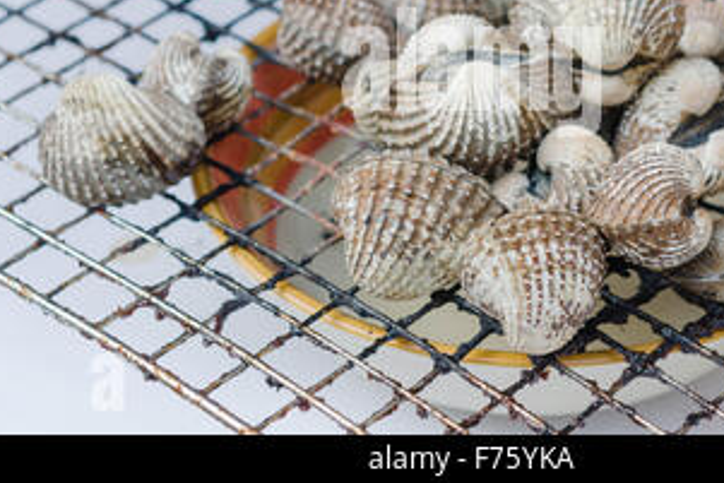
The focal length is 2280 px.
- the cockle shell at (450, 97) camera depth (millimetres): 482
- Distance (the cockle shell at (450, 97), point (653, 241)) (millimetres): 55
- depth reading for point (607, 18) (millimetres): 494
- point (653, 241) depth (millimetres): 460
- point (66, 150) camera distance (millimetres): 490
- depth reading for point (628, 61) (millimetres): 499
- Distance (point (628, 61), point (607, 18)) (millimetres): 12
